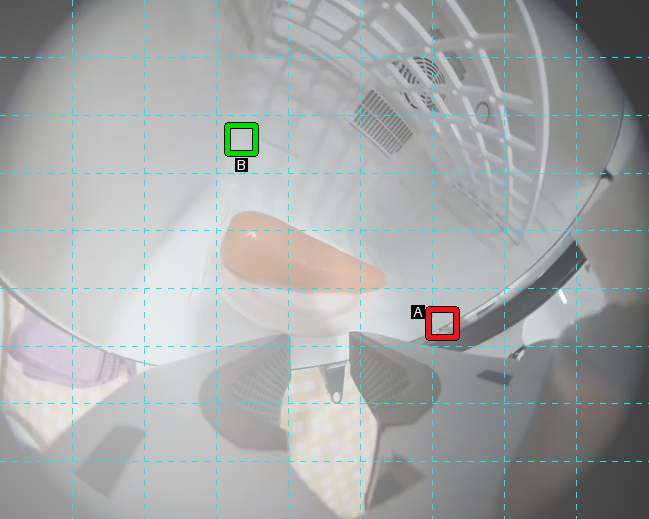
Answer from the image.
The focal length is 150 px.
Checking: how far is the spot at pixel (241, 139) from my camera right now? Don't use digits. six inches
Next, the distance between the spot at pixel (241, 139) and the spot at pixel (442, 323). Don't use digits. fifteen inches
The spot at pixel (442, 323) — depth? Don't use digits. seven inches
